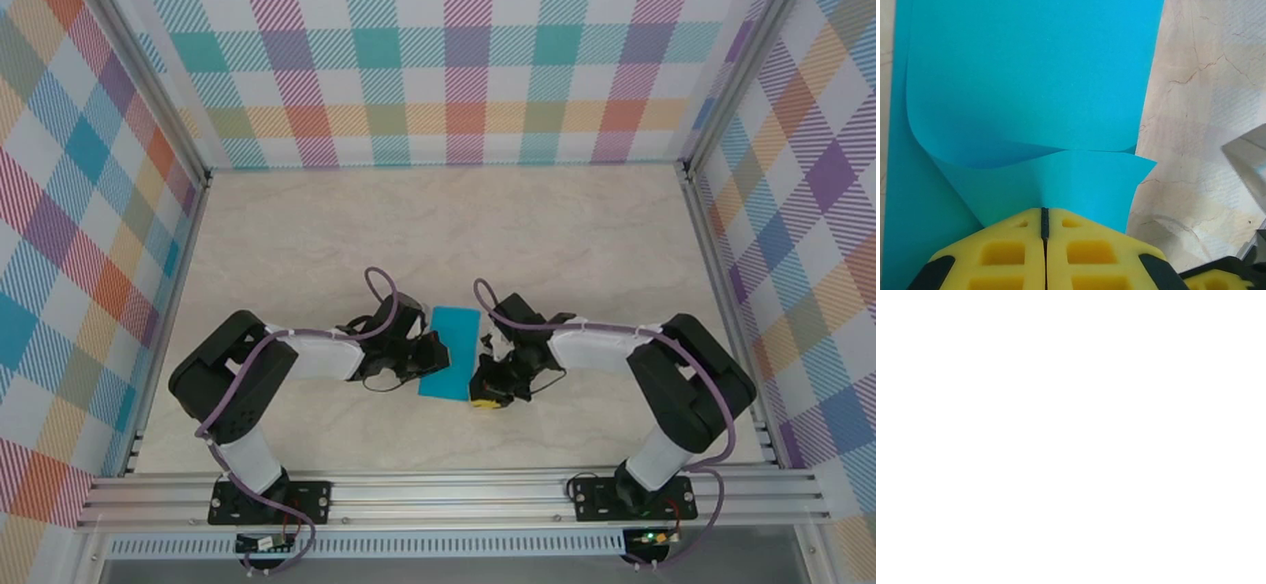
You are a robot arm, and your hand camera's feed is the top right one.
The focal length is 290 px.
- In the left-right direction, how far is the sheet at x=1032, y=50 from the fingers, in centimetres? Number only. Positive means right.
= -0.4
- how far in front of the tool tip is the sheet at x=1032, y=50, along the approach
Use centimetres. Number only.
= 1.1
